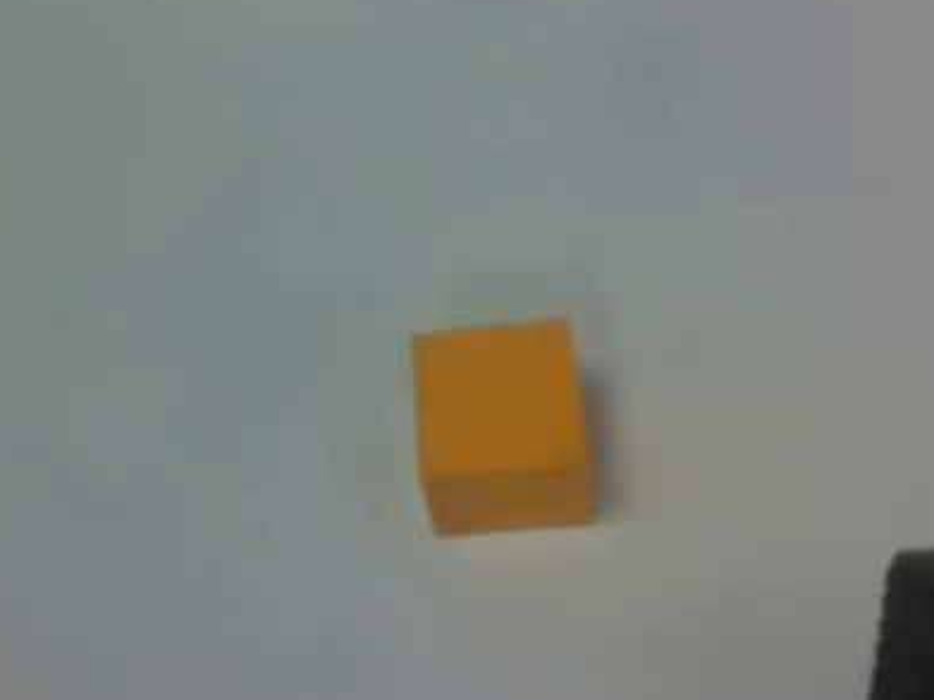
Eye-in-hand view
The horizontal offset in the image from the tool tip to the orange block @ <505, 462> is 51 millimetres right.
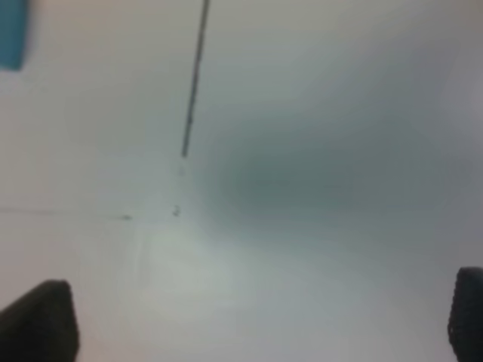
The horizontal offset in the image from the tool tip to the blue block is 128 millimetres left.
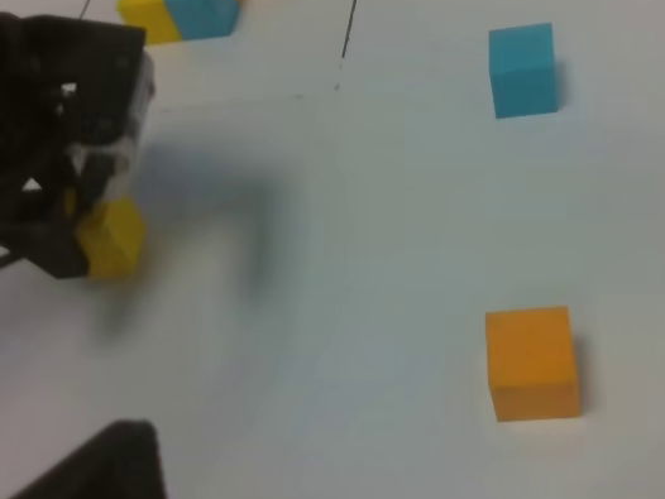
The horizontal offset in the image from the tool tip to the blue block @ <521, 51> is 71 millimetres right.
